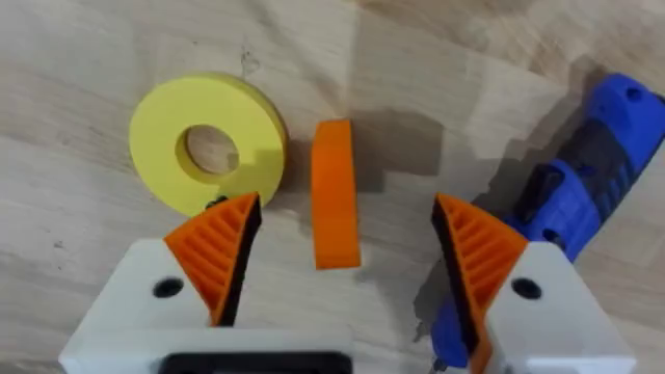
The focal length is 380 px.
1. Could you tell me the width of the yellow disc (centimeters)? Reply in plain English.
Roughly 9.0 centimetres.
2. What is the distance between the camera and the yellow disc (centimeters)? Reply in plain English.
Roughly 20.7 centimetres from the viewpoint.
